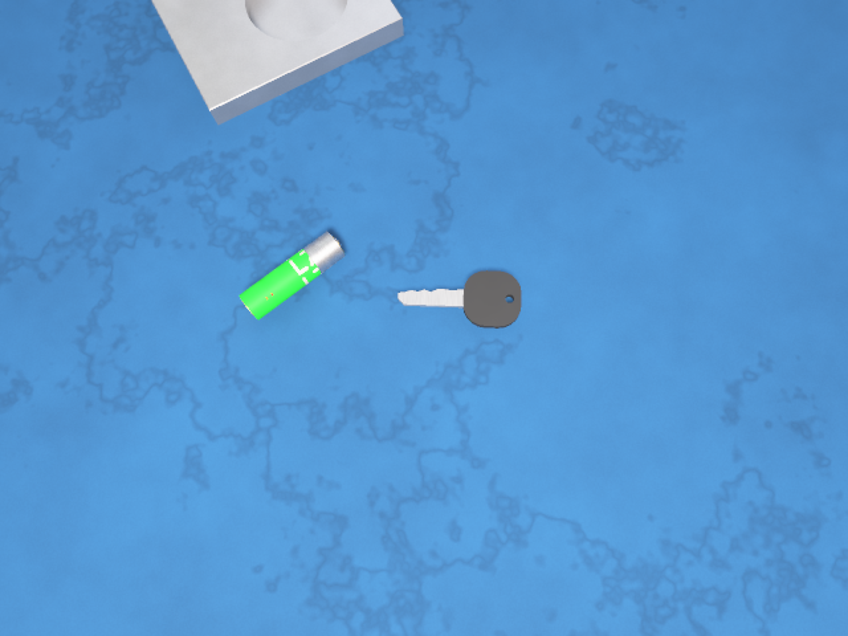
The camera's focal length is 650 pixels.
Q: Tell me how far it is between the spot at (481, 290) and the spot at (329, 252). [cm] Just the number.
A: 7.2
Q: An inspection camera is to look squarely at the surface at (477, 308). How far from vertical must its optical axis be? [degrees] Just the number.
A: 0
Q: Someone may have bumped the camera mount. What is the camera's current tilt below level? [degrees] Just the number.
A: 75
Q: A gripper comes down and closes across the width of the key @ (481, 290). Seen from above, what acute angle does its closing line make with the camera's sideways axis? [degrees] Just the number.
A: 83
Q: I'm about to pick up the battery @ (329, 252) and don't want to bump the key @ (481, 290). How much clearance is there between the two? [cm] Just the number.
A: 3.0
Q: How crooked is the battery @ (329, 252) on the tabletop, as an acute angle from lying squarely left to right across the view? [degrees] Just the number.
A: 39
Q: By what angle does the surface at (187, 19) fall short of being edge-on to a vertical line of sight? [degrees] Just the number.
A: 90
